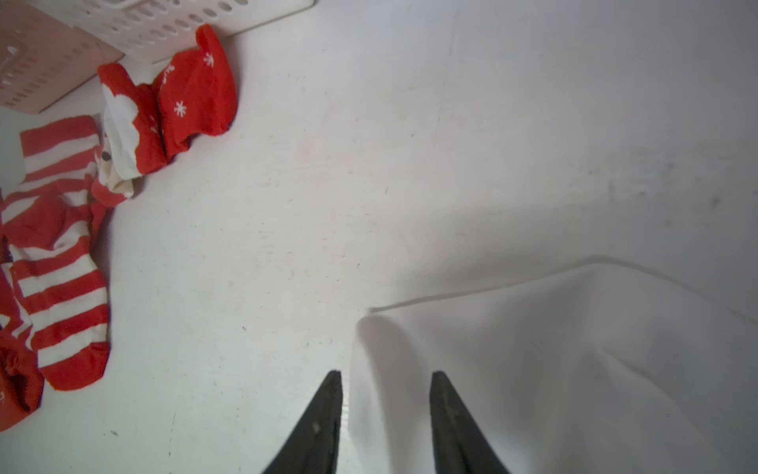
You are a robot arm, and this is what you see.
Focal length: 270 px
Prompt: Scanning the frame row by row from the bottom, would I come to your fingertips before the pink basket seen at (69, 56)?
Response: yes

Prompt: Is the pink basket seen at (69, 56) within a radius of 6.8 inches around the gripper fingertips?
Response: no

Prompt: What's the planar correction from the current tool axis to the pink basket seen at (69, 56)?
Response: 12.3 inches to the left and 4.6 inches up

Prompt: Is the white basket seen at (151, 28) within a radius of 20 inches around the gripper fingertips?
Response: yes

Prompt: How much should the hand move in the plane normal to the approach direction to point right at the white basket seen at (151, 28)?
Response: 7.0 inches to the left and 5.1 inches up

